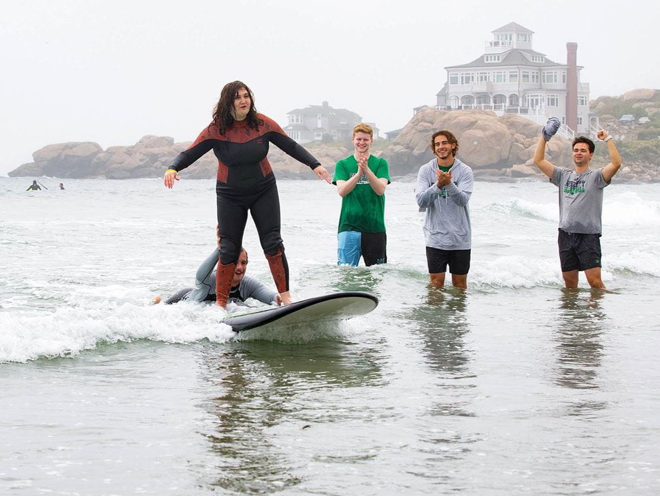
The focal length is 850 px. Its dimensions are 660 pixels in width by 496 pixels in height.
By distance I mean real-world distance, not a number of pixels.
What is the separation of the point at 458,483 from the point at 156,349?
143 inches

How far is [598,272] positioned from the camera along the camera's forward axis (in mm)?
9570

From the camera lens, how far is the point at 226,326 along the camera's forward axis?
23.4ft

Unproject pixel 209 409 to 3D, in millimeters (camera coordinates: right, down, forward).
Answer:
(-692, 923, 4887)

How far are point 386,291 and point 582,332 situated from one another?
2.83 metres

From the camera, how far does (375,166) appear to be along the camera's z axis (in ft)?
30.5

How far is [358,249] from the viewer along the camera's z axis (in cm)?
949

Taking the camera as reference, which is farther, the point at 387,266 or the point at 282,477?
the point at 387,266

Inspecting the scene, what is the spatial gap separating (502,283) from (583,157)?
223 centimetres

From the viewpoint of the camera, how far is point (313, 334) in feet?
23.7

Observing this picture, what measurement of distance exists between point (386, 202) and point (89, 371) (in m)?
43.6

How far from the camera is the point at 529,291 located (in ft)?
34.2

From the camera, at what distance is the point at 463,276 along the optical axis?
9.30 metres

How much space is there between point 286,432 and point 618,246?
14792 mm

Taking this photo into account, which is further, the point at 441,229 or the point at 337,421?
the point at 441,229

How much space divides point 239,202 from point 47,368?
215cm

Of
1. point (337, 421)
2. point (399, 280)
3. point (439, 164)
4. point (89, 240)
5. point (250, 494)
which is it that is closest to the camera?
point (250, 494)

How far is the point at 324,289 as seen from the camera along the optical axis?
32.8 feet

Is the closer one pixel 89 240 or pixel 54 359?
pixel 54 359

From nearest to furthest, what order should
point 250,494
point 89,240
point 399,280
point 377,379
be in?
point 250,494, point 377,379, point 399,280, point 89,240

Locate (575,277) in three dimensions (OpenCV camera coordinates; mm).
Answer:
(2823, 340, 9781)

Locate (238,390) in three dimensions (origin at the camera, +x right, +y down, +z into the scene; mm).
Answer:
(-578, 895, 5379)

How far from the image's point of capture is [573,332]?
7.47m
